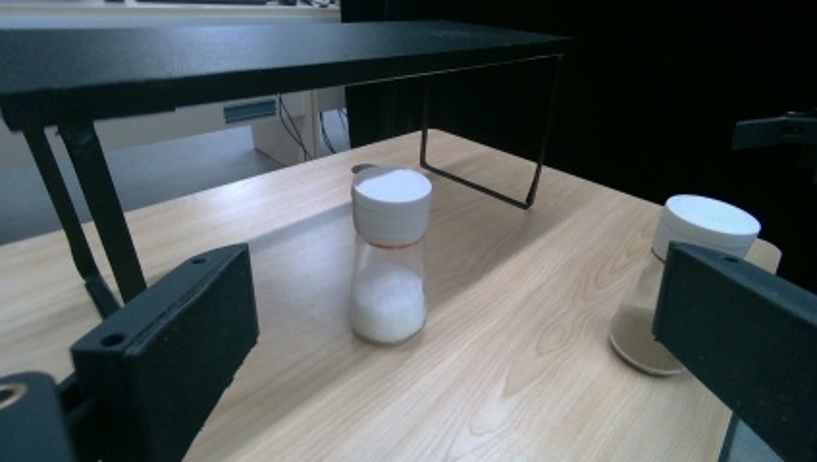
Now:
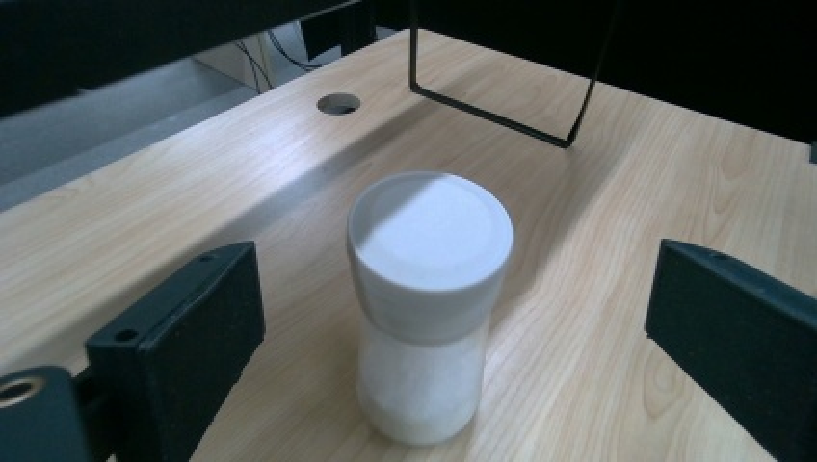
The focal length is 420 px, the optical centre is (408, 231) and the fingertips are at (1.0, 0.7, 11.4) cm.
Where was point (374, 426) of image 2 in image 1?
[355, 329]
